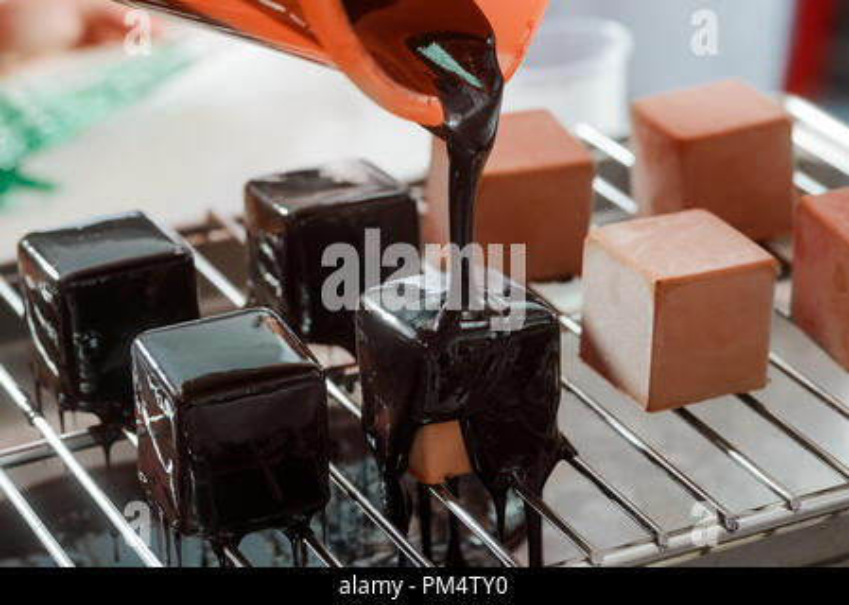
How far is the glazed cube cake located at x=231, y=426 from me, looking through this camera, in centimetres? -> 73.4 centimetres
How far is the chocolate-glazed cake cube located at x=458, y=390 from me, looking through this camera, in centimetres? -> 75.9 centimetres
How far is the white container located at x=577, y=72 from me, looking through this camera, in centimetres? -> 116.6 centimetres
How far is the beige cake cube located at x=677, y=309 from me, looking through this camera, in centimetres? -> 81.9 centimetres
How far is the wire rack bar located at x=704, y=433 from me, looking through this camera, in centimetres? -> 81.0 centimetres
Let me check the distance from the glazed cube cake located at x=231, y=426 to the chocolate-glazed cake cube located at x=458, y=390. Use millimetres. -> 71 millimetres
